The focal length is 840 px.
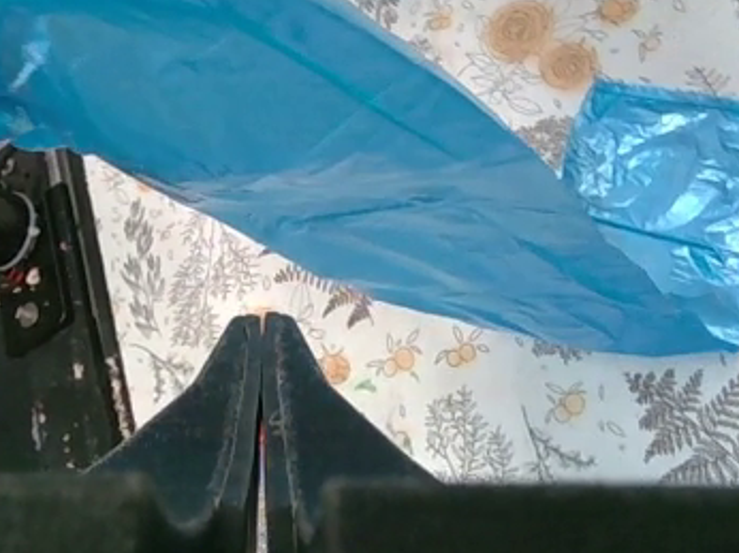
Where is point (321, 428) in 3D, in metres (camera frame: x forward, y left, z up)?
(0.094, 0.006, -0.017)

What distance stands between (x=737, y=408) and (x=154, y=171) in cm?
30.9

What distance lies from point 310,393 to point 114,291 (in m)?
0.52

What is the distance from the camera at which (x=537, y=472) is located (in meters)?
0.42

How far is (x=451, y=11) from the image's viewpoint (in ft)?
1.69

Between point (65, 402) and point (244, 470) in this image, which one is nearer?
point (244, 470)

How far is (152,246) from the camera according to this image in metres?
0.59

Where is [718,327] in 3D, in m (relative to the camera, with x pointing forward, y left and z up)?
(0.395, -0.154, -0.022)

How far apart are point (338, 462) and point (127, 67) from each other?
3.45 inches

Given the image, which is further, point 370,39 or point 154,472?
point 370,39

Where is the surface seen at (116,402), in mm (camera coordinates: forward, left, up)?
(572, 176, -87)

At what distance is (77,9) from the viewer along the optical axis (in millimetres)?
128

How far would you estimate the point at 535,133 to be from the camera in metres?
0.47

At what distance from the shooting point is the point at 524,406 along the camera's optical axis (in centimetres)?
43.3

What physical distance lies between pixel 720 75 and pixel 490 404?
19.8 centimetres

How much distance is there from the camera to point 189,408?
9.9 cm

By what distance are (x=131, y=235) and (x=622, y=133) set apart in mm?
347

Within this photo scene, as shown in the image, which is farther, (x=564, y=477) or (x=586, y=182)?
(x=586, y=182)

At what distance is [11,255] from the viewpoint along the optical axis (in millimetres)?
636

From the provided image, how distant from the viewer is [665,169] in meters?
0.42

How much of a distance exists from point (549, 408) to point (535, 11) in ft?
0.73

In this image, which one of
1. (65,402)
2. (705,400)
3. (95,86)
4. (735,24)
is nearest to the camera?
(95,86)

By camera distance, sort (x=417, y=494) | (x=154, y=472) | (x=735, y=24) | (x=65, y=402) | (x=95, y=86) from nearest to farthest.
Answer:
1. (x=417, y=494)
2. (x=154, y=472)
3. (x=95, y=86)
4. (x=735, y=24)
5. (x=65, y=402)
